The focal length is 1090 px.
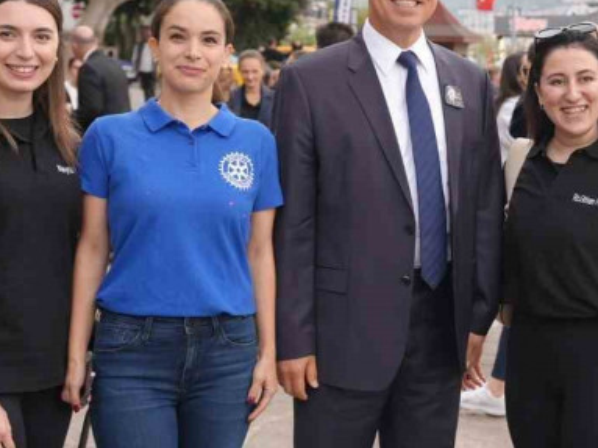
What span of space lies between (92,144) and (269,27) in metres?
33.7

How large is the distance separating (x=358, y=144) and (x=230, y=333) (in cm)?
60

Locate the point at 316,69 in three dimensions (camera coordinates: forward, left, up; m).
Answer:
(2.98, -0.05, 0.42)

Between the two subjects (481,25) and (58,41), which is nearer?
(58,41)

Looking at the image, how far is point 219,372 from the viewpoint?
9.20 feet

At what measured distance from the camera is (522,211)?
9.99ft

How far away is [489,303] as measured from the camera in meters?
3.05

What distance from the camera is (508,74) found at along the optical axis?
6.50 meters

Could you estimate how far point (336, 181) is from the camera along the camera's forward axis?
291 cm

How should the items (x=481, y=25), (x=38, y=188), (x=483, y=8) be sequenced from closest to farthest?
(x=38, y=188) < (x=483, y=8) < (x=481, y=25)

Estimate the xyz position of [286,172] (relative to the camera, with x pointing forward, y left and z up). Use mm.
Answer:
(2914, 31, 136)

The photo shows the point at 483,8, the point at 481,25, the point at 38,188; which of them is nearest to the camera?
the point at 38,188

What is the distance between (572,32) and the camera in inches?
121

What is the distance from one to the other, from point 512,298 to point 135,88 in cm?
2903

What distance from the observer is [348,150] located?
2911mm

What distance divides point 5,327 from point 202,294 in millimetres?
454

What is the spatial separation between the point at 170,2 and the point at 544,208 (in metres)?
1.15

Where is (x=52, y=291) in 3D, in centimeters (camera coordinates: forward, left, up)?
(270, 58, -16)

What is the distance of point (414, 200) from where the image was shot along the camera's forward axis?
2976 mm

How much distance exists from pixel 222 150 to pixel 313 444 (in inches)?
33.1

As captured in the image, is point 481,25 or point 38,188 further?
point 481,25

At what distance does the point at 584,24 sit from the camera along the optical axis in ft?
10.3
